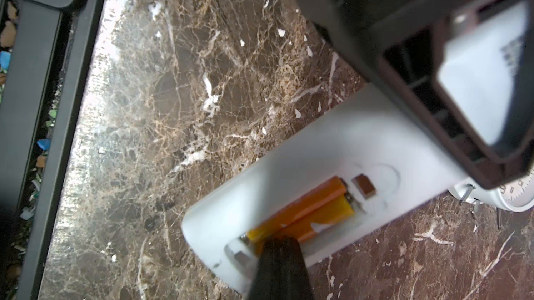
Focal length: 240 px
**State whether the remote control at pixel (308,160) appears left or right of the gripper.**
Right, that's it.

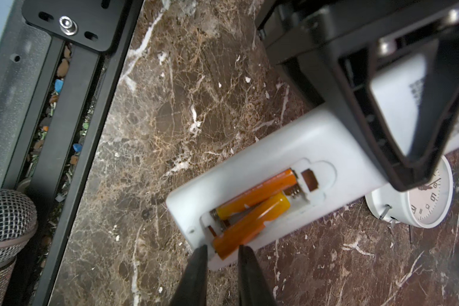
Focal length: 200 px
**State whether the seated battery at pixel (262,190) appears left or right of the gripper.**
Right, that's it.

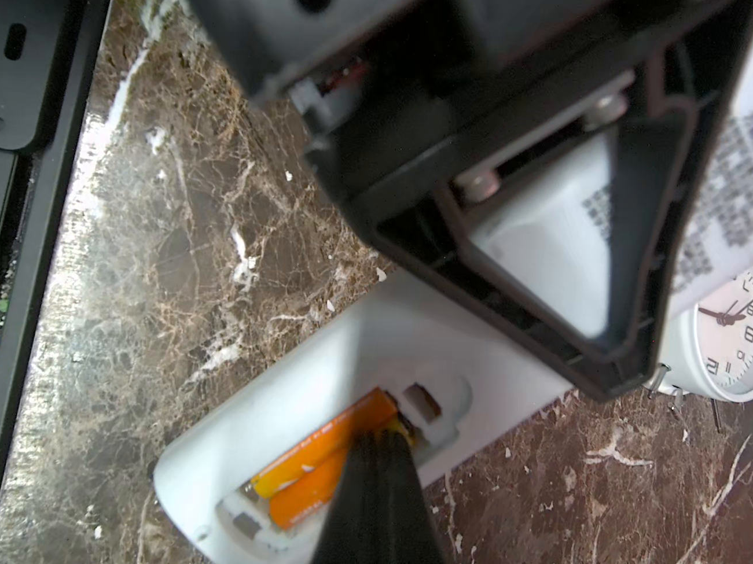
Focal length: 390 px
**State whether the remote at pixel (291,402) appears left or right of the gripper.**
Left, that's it.

